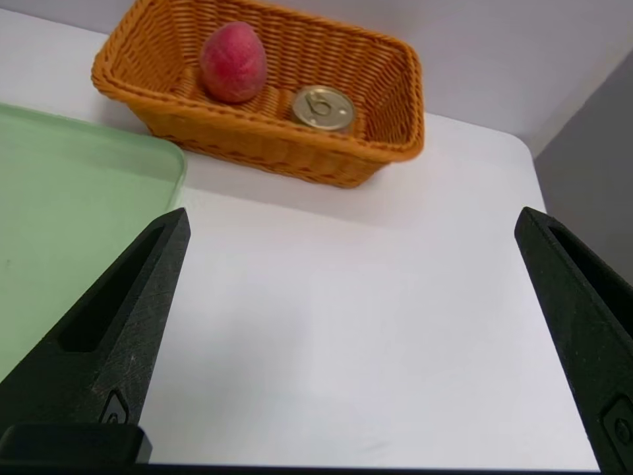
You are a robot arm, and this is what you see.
[INFO] deeper object, the point at column 353, row 85 vs the point at column 539, row 408: The point at column 353, row 85
[INFO] deeper object, the point at column 306, row 446 vs the point at column 167, row 173: The point at column 167, row 173
[INFO] deeper object, the point at column 351, row 64 vs the point at column 266, row 371: The point at column 351, row 64
[INFO] the point at column 351, row 64–the point at column 539, row 408 distance: 0.396 m
[INFO] the point at column 455, row 70 z distance from camera: 0.514 m
[INFO] point-to-point distance the point at column 266, row 371–the point at column 353, row 85: 0.341 m
[INFO] distance the point at column 455, row 70 to the point at column 167, row 173: 0.355 m
